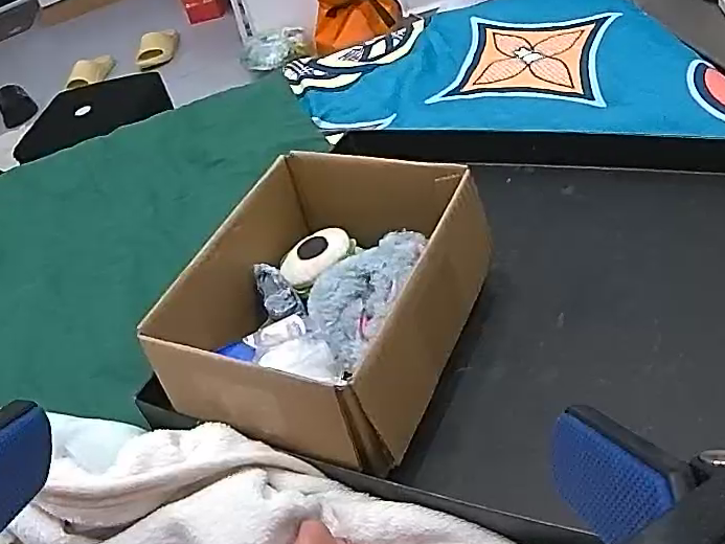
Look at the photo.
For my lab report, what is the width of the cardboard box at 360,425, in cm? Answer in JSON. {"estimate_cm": 17.8}
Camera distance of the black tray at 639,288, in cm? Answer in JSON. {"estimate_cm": 51.1}
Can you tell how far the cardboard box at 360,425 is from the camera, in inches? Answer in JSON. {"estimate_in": 16.2}
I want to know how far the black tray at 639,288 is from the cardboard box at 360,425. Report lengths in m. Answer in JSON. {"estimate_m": 0.236}
